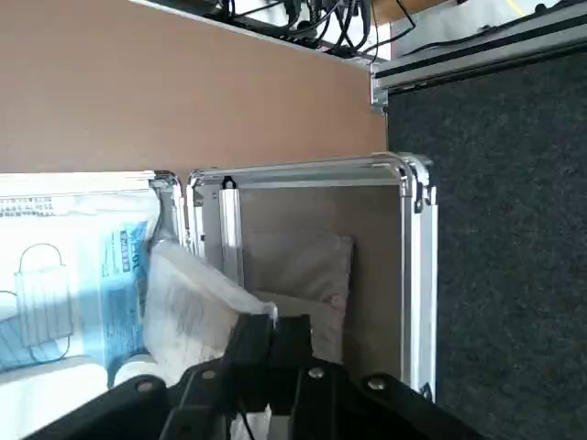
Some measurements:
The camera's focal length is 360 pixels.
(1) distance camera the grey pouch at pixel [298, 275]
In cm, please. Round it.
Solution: I'd say 23 centimeters.
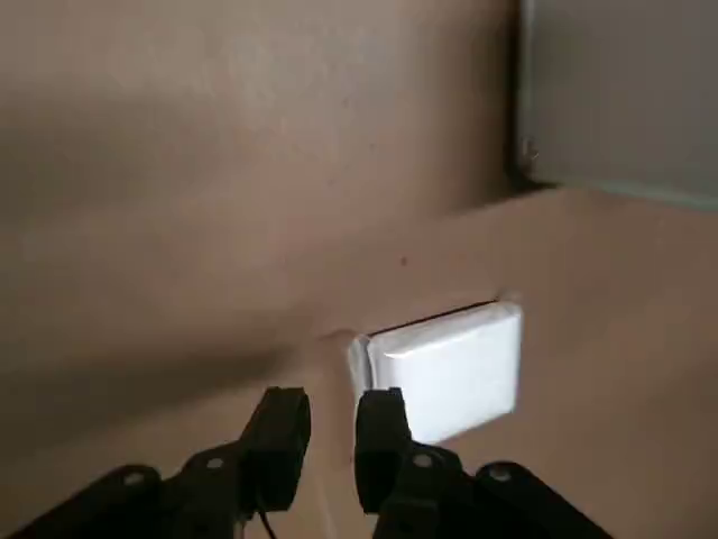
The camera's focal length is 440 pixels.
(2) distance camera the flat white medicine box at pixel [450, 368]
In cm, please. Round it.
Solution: I'd say 25 centimeters.
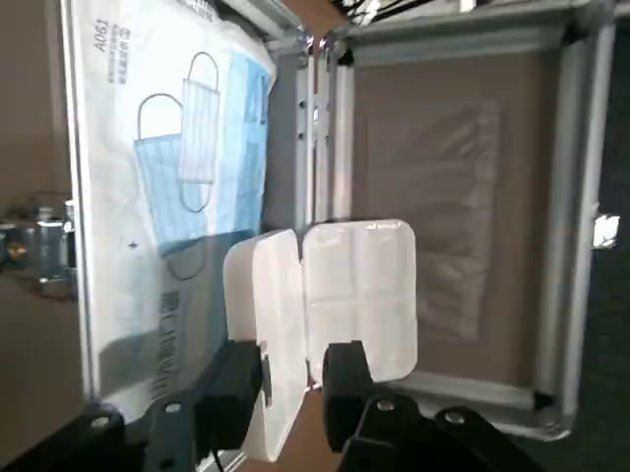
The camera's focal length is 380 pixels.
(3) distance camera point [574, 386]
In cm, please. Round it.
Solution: I'd say 22 centimeters.
